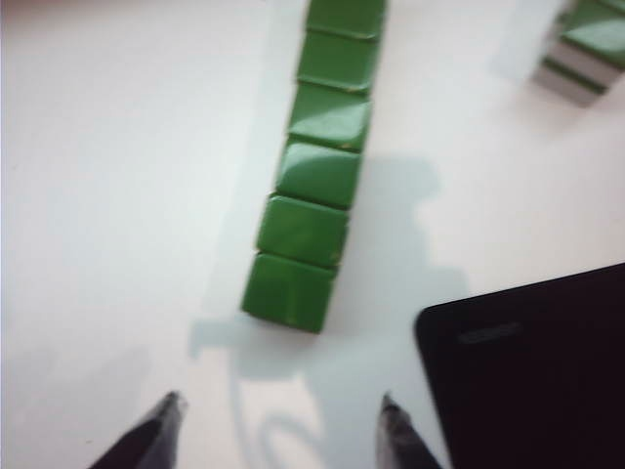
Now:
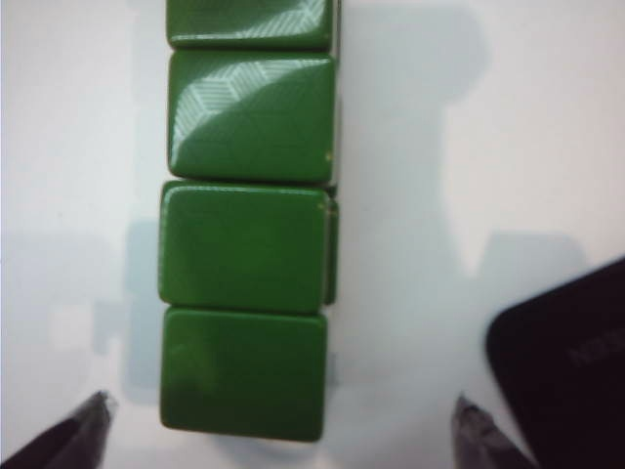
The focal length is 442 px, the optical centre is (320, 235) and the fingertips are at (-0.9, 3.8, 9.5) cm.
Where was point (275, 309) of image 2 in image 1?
[310, 262]
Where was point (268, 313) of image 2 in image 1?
[306, 264]
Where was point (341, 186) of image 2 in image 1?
[353, 222]
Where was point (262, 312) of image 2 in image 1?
[303, 263]
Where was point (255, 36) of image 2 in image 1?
[325, 137]
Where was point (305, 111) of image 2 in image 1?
[343, 175]
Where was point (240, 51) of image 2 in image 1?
[317, 144]
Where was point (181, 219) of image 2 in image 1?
[276, 211]
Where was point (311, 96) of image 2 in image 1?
[347, 169]
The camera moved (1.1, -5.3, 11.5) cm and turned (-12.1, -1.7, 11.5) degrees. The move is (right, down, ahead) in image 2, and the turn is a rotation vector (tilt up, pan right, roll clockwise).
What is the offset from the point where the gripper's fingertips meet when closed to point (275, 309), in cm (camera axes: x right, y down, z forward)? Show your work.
In image 1: (310, 262)
Lens distortion: small
Without the rotation = (310, 262) rotated by (12.1, 1.7, -11.5) degrees = (319, 169)
Parallax in y = 169 - 309 = -140 px
Pixels from centre = 169 - 235 = -66 px
Depth = (focal length * move down - pixels from centre * move ahead) / parallax = (442 * (-5.3) - (-66) * 11.5) / (-140) = (-2342.6 - (-759)) / (-140) = -1583.6 / (-140) = 11.3 cm
Right of the camera = (x - centre x) * depth / focal length = (275 - 320) * 11.3 / 442 = -1.2 cm
Down from the camera = (y - centre y) * depth / focal length = (309 - 235) * 11.3 / 442 = 1.9 cm
From the fingertips = (right, down, depth) - fingertips = (-1.2, 1.9, 11.3) - (-0.9, 3.8, 9.5) = (-0.3, -1.9, 1.8) cm
If I closed now, would that point be between the fingertips? no
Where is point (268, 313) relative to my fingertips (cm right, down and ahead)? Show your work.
In image 1: (306, 264)
Lens distortion: small
Without the rotation = (306, 264) rotated by (12.1, 1.7, -11.5) degrees = (316, 172)
Parallax in y = 172 - 313 = -141 px
Pixels from centre = 172 - 235 = -63 px
Depth = (focal length * move down - pixels from centre * move ahead) / parallax = (442 * (-5.3) - (-63) * 11.5) / (-141) = (-2342.6 - (-724.5)) / (-141) = -1618.1 / (-141) = 11.5 cm
Right of the camera = (x - centre x) * depth / focal length = (268 - 320) * 11.5 / 442 = -1.4 cm
Down from the camera = (y - centre y) * depth / focal length = (313 - 235) * 11.5 / 442 = 2.0 cm
From the fingertips = (right, down, depth) - fingertips = (-1.4, 2.0, 11.5) - (-0.9, 3.8, 9.5) = (-0.5, -1.8, 2.0) cm
If I closed now, would that point be between the fingertips? no
